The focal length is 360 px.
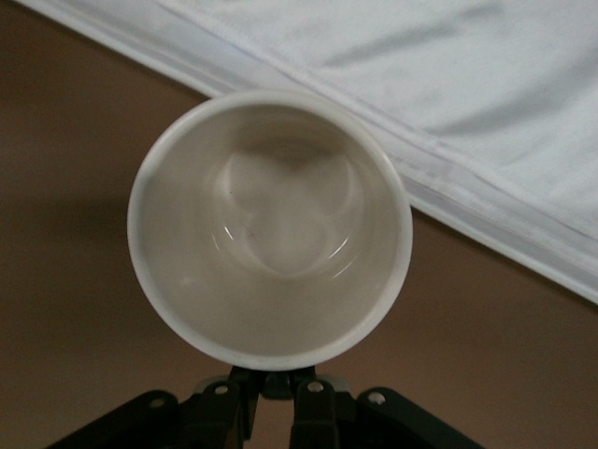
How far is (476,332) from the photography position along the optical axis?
0.919 ft

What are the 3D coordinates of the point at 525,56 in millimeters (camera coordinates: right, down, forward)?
(150, -113, 240)

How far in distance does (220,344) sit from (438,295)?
0.644 feet

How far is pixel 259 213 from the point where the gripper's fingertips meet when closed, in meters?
0.078

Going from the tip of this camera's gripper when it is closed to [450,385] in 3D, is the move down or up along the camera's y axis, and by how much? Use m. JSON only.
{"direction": "down", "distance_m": 0.070}

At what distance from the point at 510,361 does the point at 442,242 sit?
0.116 metres

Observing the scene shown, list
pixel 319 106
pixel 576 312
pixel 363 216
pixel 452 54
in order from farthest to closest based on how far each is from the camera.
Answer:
pixel 576 312
pixel 452 54
pixel 363 216
pixel 319 106

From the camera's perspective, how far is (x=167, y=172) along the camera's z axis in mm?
136

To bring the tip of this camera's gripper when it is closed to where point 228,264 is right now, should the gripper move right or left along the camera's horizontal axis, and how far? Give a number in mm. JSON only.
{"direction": "left", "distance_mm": 27}

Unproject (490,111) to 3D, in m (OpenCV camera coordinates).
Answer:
(0.130, -0.079, 0.247)

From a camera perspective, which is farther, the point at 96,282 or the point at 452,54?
the point at 96,282

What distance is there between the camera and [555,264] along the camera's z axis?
0.261 metres

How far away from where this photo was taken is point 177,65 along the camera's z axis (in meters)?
0.247

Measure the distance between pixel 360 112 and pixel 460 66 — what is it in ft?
0.240

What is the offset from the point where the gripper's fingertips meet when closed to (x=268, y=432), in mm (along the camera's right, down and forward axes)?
(-15, 105, 123)

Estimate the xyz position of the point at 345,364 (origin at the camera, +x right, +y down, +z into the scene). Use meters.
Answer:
(0.035, 0.111, 0.288)

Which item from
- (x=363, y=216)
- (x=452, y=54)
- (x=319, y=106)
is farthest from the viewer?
(x=452, y=54)

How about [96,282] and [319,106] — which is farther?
[96,282]

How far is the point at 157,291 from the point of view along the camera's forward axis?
0.130 metres

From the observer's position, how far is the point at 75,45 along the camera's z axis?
0.791 feet

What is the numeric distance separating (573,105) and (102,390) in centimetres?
42.3

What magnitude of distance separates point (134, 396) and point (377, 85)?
315 mm

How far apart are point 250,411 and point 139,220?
0.080 meters

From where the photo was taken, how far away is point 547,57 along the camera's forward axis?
23.9 centimetres

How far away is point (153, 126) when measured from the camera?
0.250 m

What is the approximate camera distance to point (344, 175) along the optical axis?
0.193 m

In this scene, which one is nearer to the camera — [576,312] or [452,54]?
[452,54]
